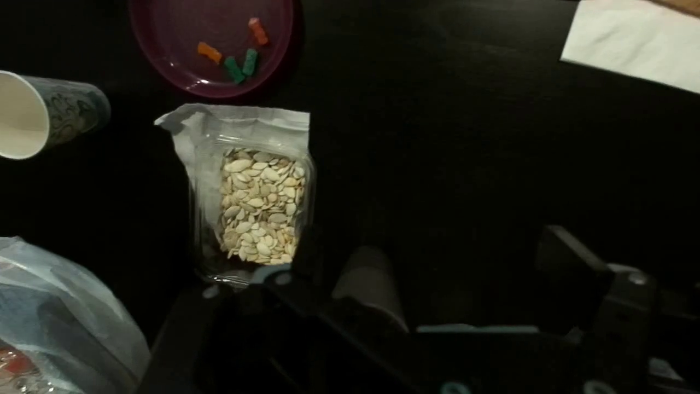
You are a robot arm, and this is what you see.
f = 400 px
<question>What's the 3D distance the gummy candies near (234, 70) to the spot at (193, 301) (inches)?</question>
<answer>16.6 inches.</answer>
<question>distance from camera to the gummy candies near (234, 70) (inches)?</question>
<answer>18.6 inches.</answer>
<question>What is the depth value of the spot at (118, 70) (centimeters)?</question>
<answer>49.3 centimeters.</answer>
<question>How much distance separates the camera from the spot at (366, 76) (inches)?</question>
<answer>18.4 inches.</answer>
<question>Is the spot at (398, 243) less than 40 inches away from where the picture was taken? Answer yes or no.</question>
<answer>Yes.</answer>
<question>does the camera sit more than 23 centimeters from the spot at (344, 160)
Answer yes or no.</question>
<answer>Yes.</answer>
